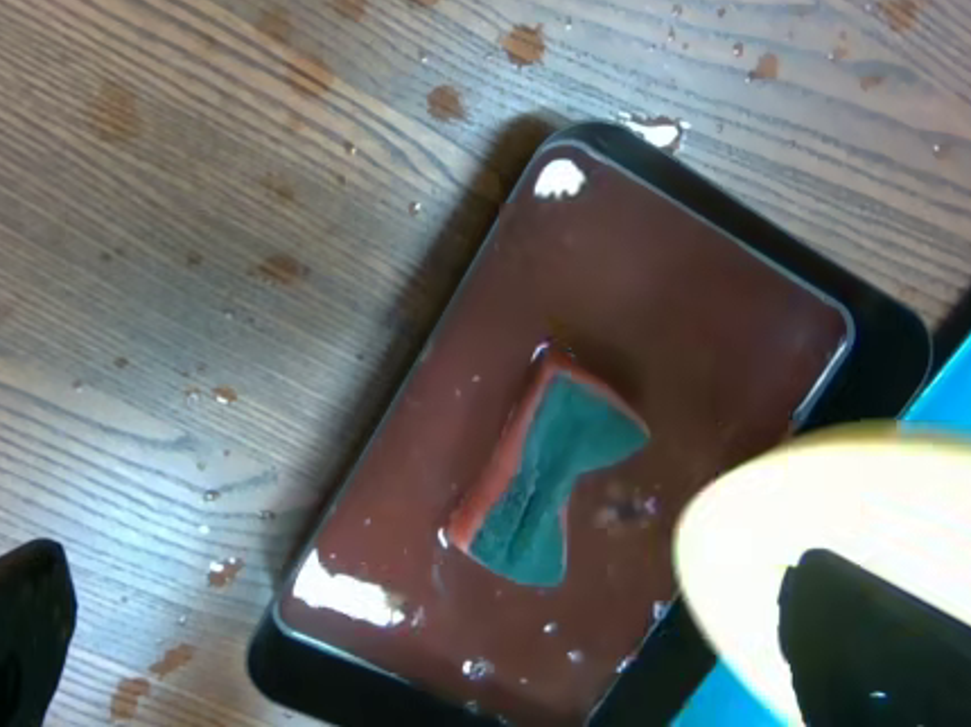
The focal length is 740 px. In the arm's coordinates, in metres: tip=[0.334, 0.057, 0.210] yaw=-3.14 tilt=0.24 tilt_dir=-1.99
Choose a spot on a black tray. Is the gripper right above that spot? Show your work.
Black tray: pixel (308, 680)
Going straight down, the gripper lands at: (375, 281)
Error right in the image ≈ -0.032 m
Error up in the image ≈ -0.179 m
Image right, in the arm's axes = (cos(yaw), sin(yaw)) = (cos(-3.14), sin(-3.14)) = (-1.000, -0.002)
Image up, in the arm's axes = (-sin(yaw), cos(yaw)) = (0.002, -1.000)
Move = error right × image right + error up × image up = -0.032 × (-1.000, -0.002) + (-0.179) × (0.002, -1.000) = (0.032, 0.179) m
Goal = tip + move = (0.334, 0.057) + (0.032, 0.179) = (0.366, 0.236) m
Distance to move = √(0.032² + 0.179²) = 0.182 m
Lined up (within 0.02 m)? 0.182 ≥ 0.02, so no
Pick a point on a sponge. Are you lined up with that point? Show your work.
Sponge: pixel (574, 430)
Going straight down, the gripper lands at: (375, 281)
Error right in the image ≈ 0.085 m
Error up in the image ≈ -0.064 m
Image right, in the arm's axes = (cos(yaw), sin(yaw)) = (cos(-3.14), sin(-3.14)) = (-1.000, -0.002)
Image up, in the arm's axes = (-sin(yaw), cos(yaw)) = (0.002, -1.000)
Move = error right × image right + error up × image up = 0.085 × (-1.000, -0.002) + (-0.064) × (0.002, -1.000) = (-0.085, 0.064) m
Goal = tip + move = (0.334, 0.057) + (-0.085, 0.064) = (0.249, 0.121) m
Distance to move = √((-0.085)² + 0.064²) = 0.106 m
Lined up (within 0.02 m)? 0.106 ≥ 0.02, so no
